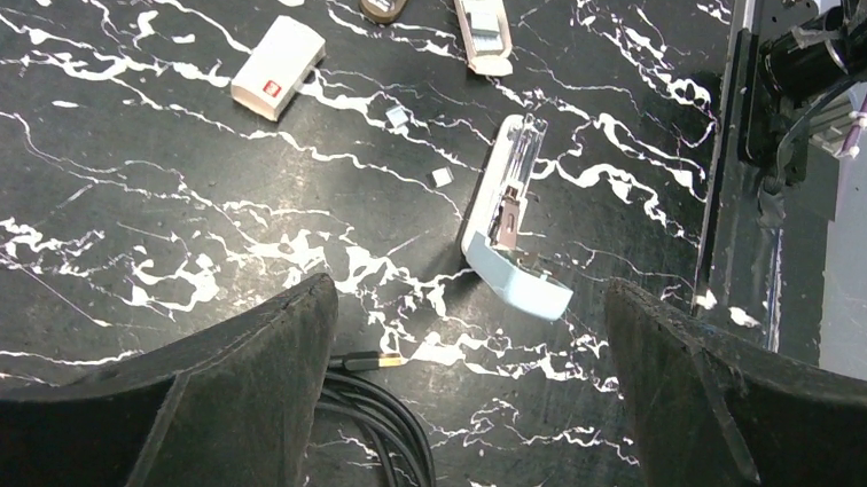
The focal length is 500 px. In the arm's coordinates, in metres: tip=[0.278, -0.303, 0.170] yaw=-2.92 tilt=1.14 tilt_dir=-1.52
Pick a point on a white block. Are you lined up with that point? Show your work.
White block: at (288, 52)
Spot straight below the gripper: (379, 311)
Offset right in the picture ≈ -0.063 m
Offset up in the picture ≈ 0.142 m
Picture right, in the arm's axes = (cos(yaw), sin(yaw)) = (cos(-2.92), sin(-2.92)) = (-0.976, -0.220)
Picture up, in the arm's axes = (-sin(yaw), cos(yaw)) = (0.220, -0.976)
Move = offset right · picture right + offset up · picture up = -0.063 · (-0.976, -0.220) + 0.142 · (0.220, -0.976) = (0.093, -0.125) m
New position = tip + move = (0.278, -0.303) + (0.093, -0.125) = (0.371, -0.428) m
Length of the move = √(0.093² + (-0.125)²) = 0.156 m
Lined up (within 0.02 m)? 0.156 ≥ 0.02, so no
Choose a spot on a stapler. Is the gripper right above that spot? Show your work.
Stapler: at (515, 272)
Spot straight below the gripper: (379, 311)
Offset right in the picture ≈ 0.037 m
Offset up in the picture ≈ 0.011 m
Picture right, in the arm's axes = (cos(yaw), sin(yaw)) = (cos(-2.92), sin(-2.92)) = (-0.976, -0.220)
Picture up, in the arm's axes = (-sin(yaw), cos(yaw)) = (0.220, -0.976)
Move = offset right · picture right + offset up · picture up = 0.037 · (-0.976, -0.220) + 0.011 · (0.220, -0.976) = (-0.034, -0.019) m
New position = tip + move = (0.278, -0.303) + (-0.034, -0.019) = (0.244, -0.322) m
Length of the move = √((-0.034)² + (-0.019)²) = 0.039 m
Lined up (within 0.02 m)? 0.039 ≥ 0.02, so no
